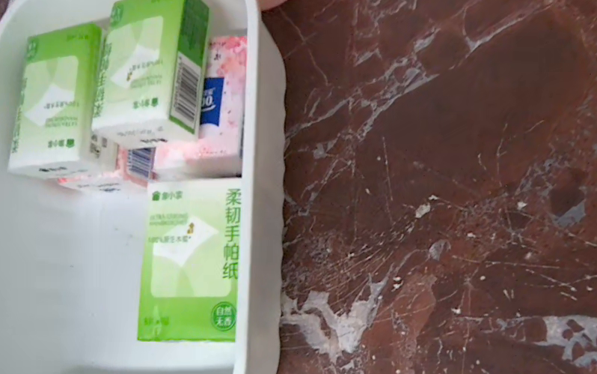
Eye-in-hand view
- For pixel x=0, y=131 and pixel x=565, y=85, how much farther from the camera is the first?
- 0.06 m
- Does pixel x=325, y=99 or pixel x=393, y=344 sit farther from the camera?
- pixel x=325, y=99
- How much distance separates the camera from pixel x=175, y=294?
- 0.24 m
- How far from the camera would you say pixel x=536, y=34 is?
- 0.27 m
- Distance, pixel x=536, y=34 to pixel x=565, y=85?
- 0.03 m
